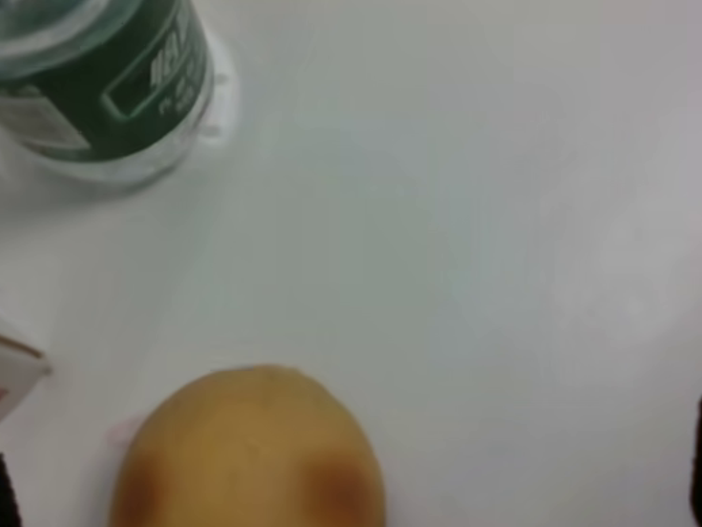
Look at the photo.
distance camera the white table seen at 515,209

roughly 24.0 centimetres

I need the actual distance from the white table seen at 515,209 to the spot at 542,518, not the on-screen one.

roughly 8.5 centimetres

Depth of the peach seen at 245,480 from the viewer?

roughly 16.5 centimetres

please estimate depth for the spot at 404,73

roughly 25.0 centimetres

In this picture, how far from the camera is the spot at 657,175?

roughly 24.2 centimetres

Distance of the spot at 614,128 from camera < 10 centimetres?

no

